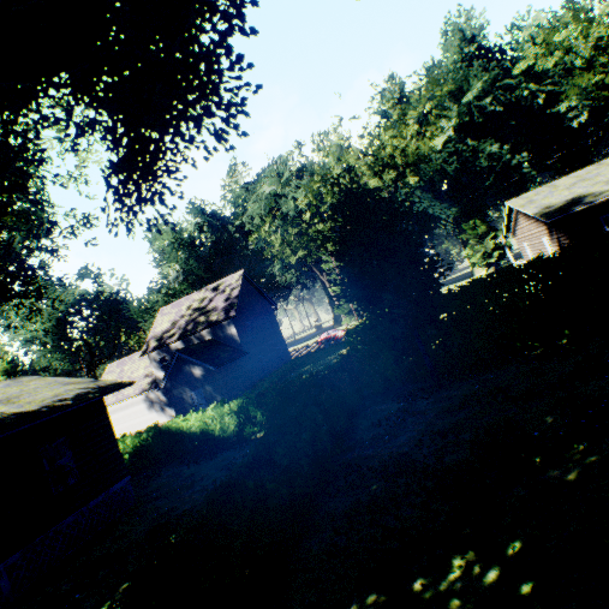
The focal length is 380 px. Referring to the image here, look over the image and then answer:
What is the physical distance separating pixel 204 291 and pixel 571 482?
122ft

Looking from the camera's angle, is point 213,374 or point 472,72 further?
point 472,72

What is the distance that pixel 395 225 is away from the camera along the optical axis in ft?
49.1

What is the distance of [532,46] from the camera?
193ft

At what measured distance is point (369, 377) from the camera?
1698 cm

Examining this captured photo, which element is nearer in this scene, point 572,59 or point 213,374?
point 213,374

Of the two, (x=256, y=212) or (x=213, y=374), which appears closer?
(x=213, y=374)

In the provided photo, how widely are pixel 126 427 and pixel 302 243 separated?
4455 cm

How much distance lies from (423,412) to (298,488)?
19.4ft

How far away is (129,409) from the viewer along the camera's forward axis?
38699 mm

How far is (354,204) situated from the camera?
15.1 metres

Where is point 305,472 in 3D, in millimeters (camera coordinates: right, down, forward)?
(7, 4112, 9678)

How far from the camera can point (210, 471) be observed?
15.7 metres

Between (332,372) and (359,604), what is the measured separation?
34.3 feet

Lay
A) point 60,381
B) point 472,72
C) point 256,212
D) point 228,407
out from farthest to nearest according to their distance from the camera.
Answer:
point 256,212 → point 472,72 → point 228,407 → point 60,381

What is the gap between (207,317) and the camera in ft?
118

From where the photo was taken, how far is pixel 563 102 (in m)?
60.6

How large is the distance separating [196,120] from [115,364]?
39906 mm

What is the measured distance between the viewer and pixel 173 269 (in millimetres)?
68718

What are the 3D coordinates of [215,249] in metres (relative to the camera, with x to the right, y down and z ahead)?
(-18.22, -11.34, 76.93)

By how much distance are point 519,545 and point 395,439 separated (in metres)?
6.13

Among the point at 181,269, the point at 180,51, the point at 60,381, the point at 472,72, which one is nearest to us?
the point at 180,51

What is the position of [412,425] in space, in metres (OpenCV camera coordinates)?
(3.33, 3.75, 12.45)
